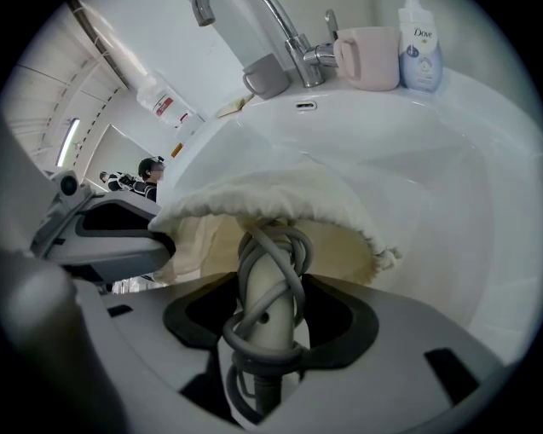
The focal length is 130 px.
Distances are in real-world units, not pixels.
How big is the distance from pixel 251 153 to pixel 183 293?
443 millimetres

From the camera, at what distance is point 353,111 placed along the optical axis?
153 millimetres

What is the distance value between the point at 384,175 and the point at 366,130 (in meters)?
0.09

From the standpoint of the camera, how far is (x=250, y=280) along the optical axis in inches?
3.19

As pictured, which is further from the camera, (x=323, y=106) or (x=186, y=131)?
(x=186, y=131)

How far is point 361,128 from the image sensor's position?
166 millimetres

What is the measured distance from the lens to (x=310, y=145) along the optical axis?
0.910 ft

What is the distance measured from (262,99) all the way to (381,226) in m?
0.40

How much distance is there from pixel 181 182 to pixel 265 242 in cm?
44.2

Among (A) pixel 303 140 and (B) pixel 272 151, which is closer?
(A) pixel 303 140

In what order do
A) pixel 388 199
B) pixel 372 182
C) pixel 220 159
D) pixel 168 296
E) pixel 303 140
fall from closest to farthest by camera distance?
pixel 168 296, pixel 388 199, pixel 372 182, pixel 303 140, pixel 220 159

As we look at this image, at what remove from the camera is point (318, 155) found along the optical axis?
28.0 centimetres

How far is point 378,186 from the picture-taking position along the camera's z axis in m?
0.18

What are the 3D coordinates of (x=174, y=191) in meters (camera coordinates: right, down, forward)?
(-0.325, -0.084, 0.366)

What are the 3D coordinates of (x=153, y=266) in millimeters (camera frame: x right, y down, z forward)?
(-78, 33, 64)

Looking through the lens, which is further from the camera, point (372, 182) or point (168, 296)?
point (372, 182)

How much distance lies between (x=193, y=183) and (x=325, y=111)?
0.43 meters

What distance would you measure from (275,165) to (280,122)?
11.5cm

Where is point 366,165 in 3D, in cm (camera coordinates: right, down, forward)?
(18.2, -9.7, 20.6)

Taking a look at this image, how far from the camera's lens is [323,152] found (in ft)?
0.87

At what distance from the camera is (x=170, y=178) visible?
41.1 centimetres

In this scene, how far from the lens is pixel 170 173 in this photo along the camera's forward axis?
430 mm

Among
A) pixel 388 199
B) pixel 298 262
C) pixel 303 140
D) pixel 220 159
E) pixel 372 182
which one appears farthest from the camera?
pixel 220 159
